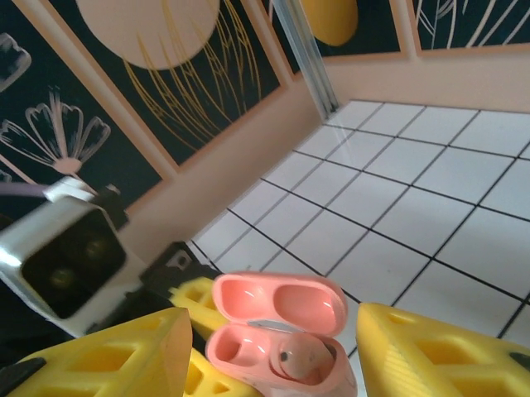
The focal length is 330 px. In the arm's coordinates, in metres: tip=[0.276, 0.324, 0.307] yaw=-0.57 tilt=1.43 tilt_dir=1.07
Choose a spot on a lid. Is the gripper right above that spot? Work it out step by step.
Lid: pixel (287, 302)
Where the gripper would land: (312, 372)
Offset right in the picture ~ -0.003 m
Offset up in the picture ~ 0.024 m
Picture right, in the arm's axes = (cos(yaw), sin(yaw)) = (cos(-0.57), sin(-0.57)) = (0.842, -0.540)
Picture up, in the arm's axes = (-sin(yaw), cos(yaw)) = (0.540, 0.842)
Move = offset right * picture right + offset up * picture up = -0.003 * (0.842, -0.540) + 0.024 * (0.540, 0.842) = (0.010, 0.022) m
New position = tip + move = (0.276, 0.324) + (0.010, 0.022) = (0.286, 0.346) m
Distance to move = sqrt(0.010**2 + 0.022**2) = 0.024 m
Lined up (within 0.02 m)? 0.024 >= 0.02, so no
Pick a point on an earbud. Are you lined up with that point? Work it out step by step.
Earbud: pixel (304, 360)
Where the gripper would land: (312, 372)
Offset right in the picture ~ -0.002 m
Offset up in the picture ~ 0.003 m
Picture right, in the arm's axes = (cos(yaw), sin(yaw)) = (cos(-0.57), sin(-0.57)) = (0.842, -0.540)
Picture up, in the arm's axes = (-sin(yaw), cos(yaw)) = (0.540, 0.842)
Move = offset right * picture right + offset up * picture up = -0.002 * (0.842, -0.540) + 0.003 * (0.540, 0.842) = (0.000, 0.004) m
New position = tip + move = (0.276, 0.324) + (0.000, 0.004) = (0.276, 0.328) m
Distance to move = sqrt(0.000**2 + 0.004**2) = 0.004 m
Lined up (within 0.02 m)? 0.004 < 0.02, so yes
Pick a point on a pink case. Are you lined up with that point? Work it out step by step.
Pink case: pixel (266, 306)
Where the gripper would land: (312, 372)
Offset right in the picture ~ -0.015 m
Offset up in the picture ~ 0.026 m
Picture right, in the arm's axes = (cos(yaw), sin(yaw)) = (cos(-0.57), sin(-0.57)) = (0.842, -0.540)
Picture up, in the arm's axes = (-sin(yaw), cos(yaw)) = (0.540, 0.842)
Move = offset right * picture right + offset up * picture up = -0.015 * (0.842, -0.540) + 0.026 * (0.540, 0.842) = (0.001, 0.030) m
New position = tip + move = (0.276, 0.324) + (0.001, 0.030) = (0.277, 0.354) m
Distance to move = sqrt(0.001**2 + 0.030**2) = 0.030 m
Lined up (within 0.02 m)? 0.030 >= 0.02, so no
